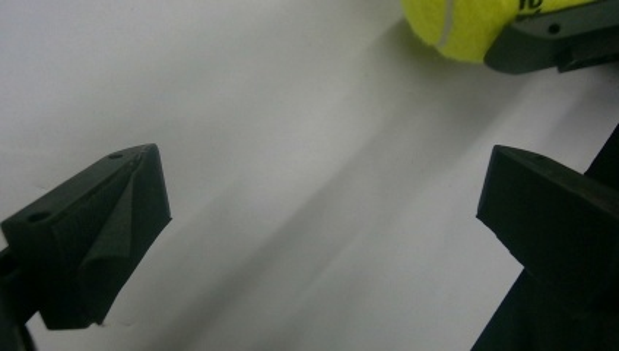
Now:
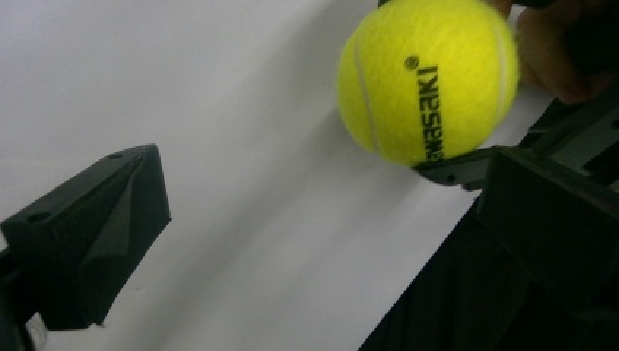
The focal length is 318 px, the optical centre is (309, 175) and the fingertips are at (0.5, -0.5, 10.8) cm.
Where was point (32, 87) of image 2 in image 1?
[32, 65]
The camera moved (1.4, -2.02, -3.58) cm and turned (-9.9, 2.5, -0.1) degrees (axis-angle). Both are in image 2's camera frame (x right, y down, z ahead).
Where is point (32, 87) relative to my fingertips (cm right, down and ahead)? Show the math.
Same point in image 1: (32, 65)
Lens distortion: small
With the camera's turn undone = (32, 65) rotated by (9.9, -2.5, 0.1) degrees = (-18, -8)
Parallax in y = -8 - 87 = -95 px
Pixels from centre = -8 - 175 = -183 px
Depth = (focal length × move down - pixels from centre × move ahead) / parallax = (318 × (-2.02) - (-183) × (-3.58)) / (-95) = (-642.36 - 655.14) / (-95) = -1297.5 / (-95) = 13.7 cm
Right of the camera ≈ -12.1 cm
Down from the camera ≈ -3.9 cm
From the fingertips = (right, down, depth) - fingertips = (-12.1, -3.9, 13.7) - (0.5, -0.5, 10.8) = (-12.6, -3.4, 2.9) cm
Is that point where the fingertips would close? no
